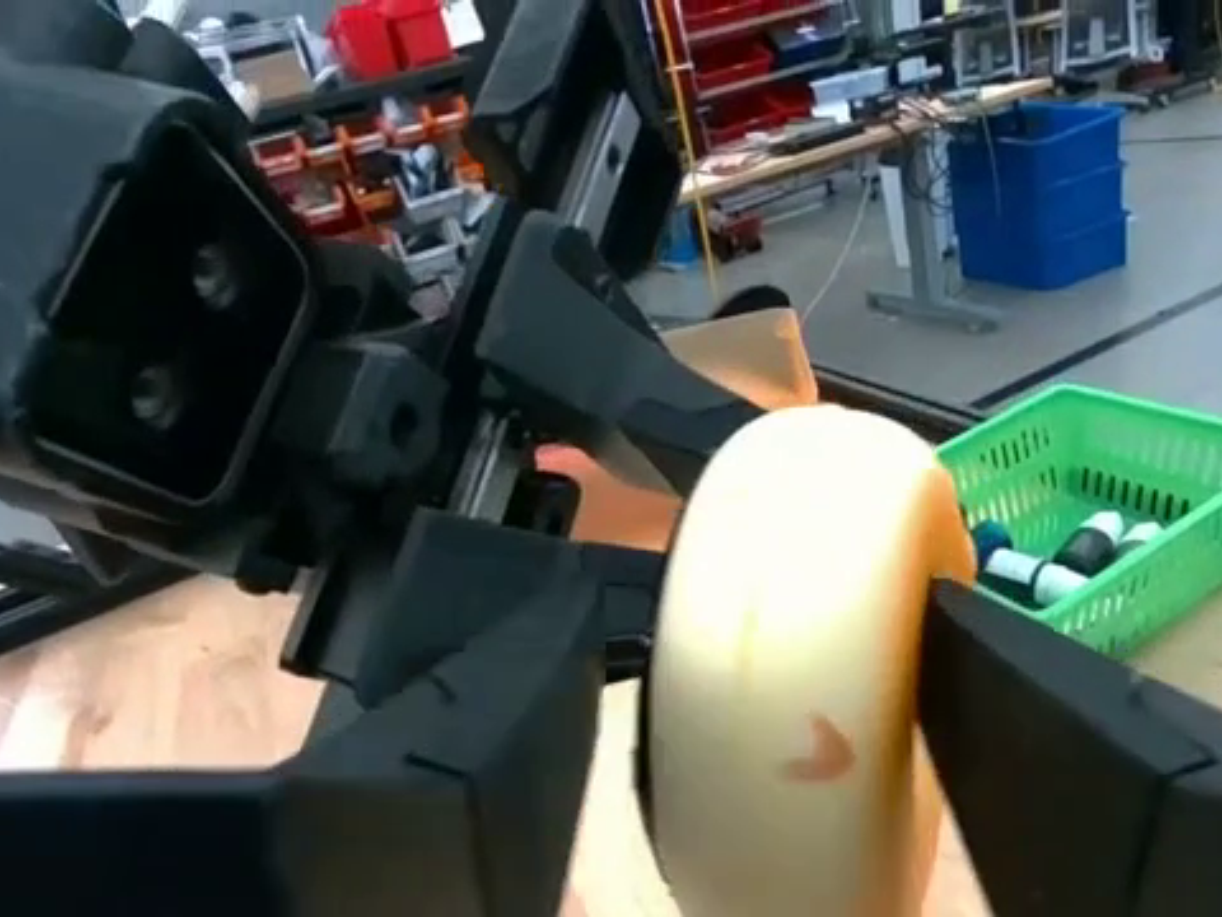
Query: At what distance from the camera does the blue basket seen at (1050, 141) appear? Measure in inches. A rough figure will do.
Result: 108
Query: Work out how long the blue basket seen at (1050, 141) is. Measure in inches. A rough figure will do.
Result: 22
